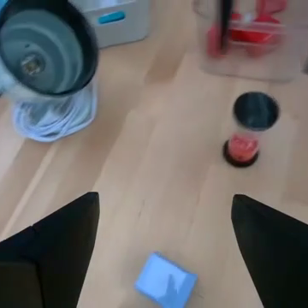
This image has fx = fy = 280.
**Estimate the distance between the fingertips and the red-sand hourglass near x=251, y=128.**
20.1 centimeters.

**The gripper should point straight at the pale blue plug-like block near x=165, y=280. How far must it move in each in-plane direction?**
1.8 centimeters right; 16.9 centimeters down.

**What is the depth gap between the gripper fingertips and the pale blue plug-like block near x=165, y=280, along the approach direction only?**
13.5 centimeters.

